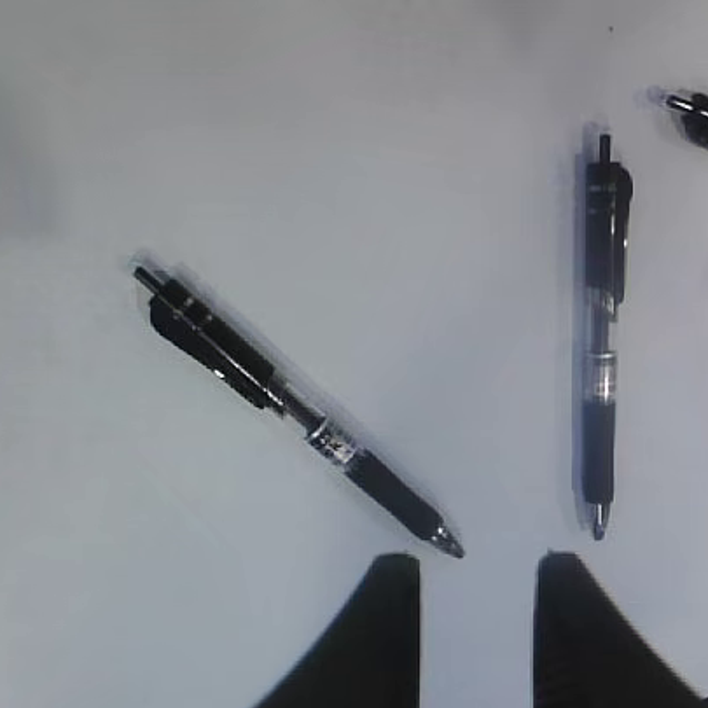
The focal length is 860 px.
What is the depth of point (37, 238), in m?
0.260
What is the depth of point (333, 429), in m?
0.289
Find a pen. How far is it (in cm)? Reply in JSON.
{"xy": [186, 322], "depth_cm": 26.9}
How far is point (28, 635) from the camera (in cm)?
28.7
